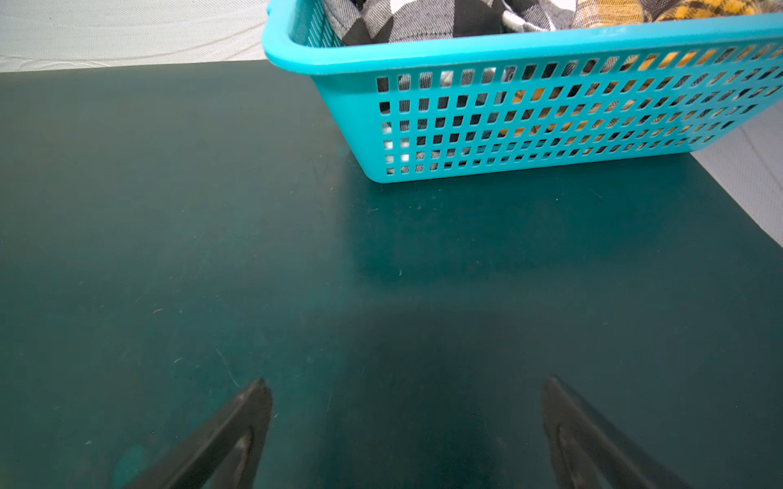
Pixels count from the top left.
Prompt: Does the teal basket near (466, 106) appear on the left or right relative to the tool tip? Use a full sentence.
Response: With respect to the fingers, the teal basket is located on the right.

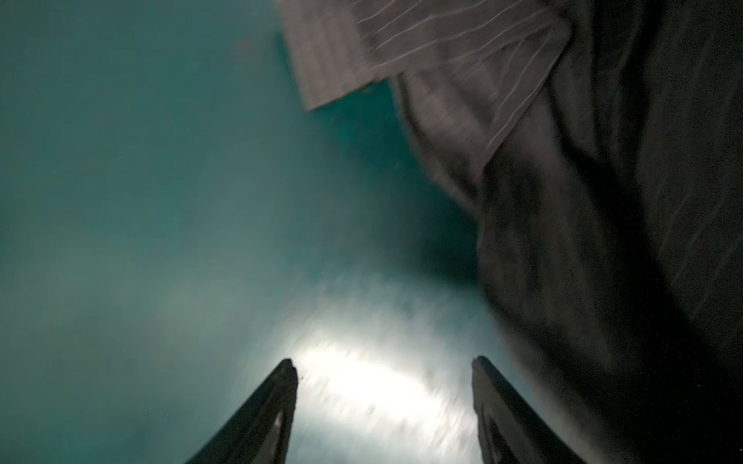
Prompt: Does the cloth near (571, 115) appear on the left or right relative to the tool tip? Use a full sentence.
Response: With respect to the fingers, the cloth near (571, 115) is located on the right.

